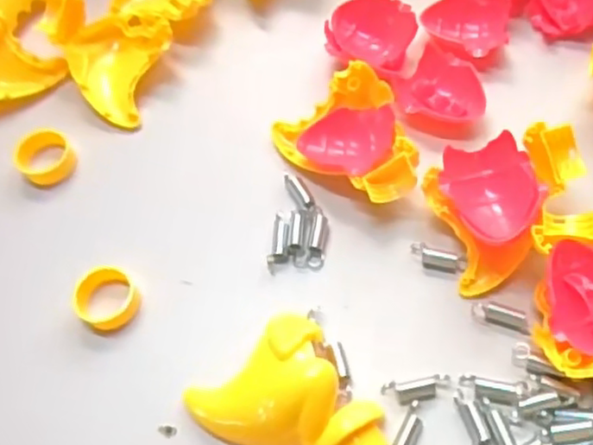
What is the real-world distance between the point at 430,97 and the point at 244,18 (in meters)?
0.116

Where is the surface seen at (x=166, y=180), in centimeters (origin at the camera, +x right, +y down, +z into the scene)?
(-6.2, -2.0, 33.8)

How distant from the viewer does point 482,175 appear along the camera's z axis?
0.961 ft

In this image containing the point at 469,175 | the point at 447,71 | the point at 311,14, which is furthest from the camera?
the point at 311,14

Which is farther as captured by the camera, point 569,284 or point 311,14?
point 311,14

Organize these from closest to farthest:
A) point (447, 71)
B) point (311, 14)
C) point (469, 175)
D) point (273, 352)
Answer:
1. point (273, 352)
2. point (469, 175)
3. point (447, 71)
4. point (311, 14)

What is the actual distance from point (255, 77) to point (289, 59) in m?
0.020

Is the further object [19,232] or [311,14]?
[311,14]

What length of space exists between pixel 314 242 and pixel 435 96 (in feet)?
0.321

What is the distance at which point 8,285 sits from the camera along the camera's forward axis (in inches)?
12.84

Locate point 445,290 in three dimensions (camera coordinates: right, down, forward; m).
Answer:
(0.065, 0.030, 0.293)

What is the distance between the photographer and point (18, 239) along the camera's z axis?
33.4 cm

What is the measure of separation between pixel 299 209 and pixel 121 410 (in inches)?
4.42

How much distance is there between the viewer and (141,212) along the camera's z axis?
1.092ft

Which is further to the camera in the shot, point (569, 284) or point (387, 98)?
point (387, 98)

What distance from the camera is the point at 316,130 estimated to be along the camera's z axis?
0.328 meters

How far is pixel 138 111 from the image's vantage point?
1.157 ft

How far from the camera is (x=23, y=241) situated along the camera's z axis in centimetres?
33.4

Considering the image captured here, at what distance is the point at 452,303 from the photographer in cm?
28.9

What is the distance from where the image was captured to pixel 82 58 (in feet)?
1.189

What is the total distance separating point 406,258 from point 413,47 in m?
0.112

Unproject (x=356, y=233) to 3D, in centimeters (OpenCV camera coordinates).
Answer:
(2.8, 0.5, 31.2)

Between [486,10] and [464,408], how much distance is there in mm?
204
